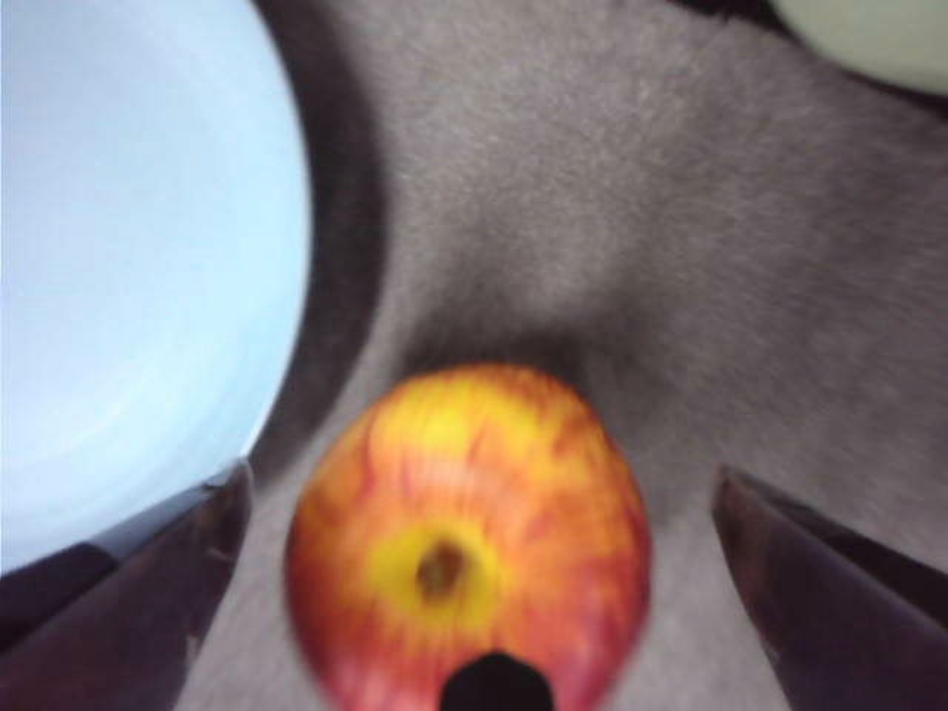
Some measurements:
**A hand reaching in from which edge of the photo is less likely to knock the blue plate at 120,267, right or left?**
right

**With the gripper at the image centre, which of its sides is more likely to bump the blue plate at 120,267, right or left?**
left

